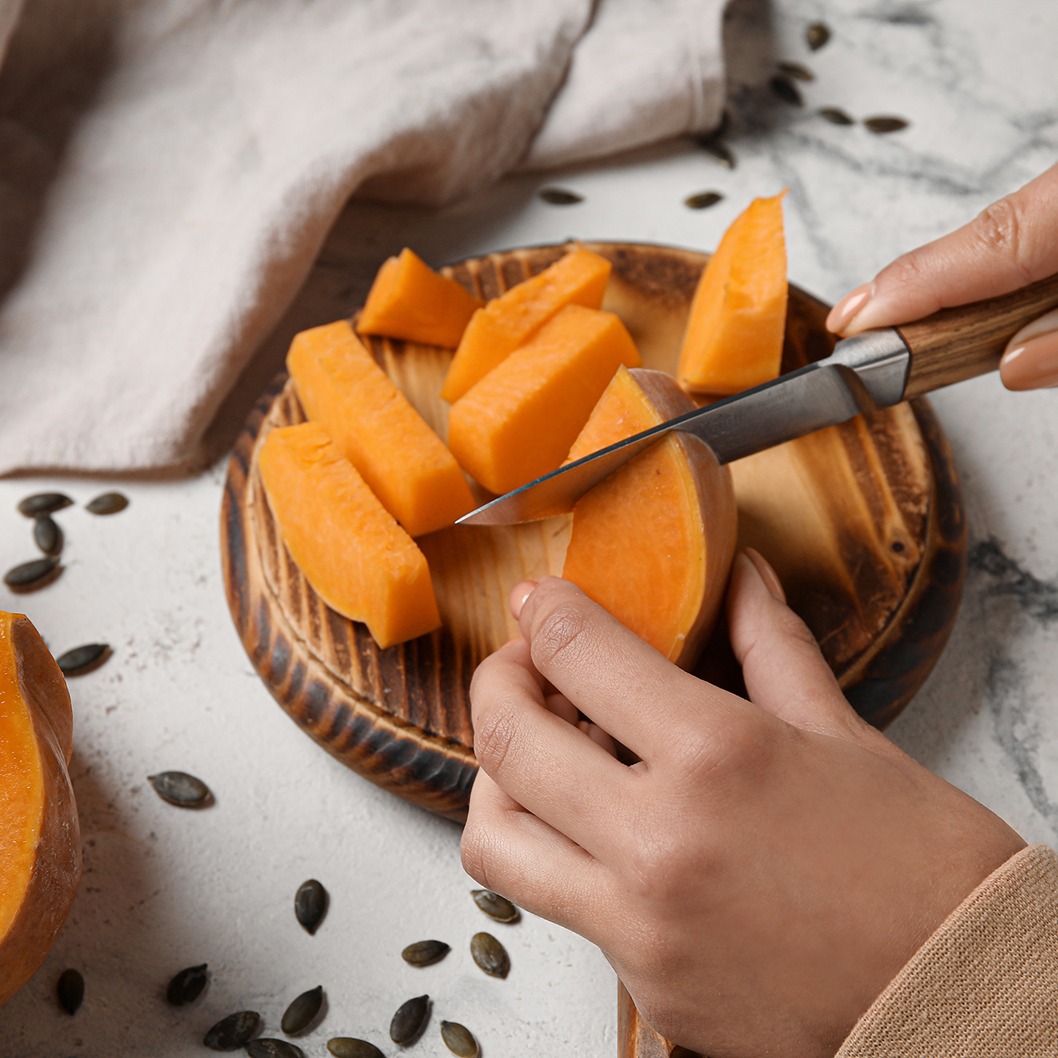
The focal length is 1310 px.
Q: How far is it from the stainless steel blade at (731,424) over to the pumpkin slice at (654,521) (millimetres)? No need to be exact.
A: 32 millimetres
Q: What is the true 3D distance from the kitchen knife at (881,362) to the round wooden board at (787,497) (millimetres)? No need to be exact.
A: 54 millimetres
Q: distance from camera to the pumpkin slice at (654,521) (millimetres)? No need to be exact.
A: 286 millimetres
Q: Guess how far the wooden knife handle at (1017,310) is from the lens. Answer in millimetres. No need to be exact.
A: 306 millimetres
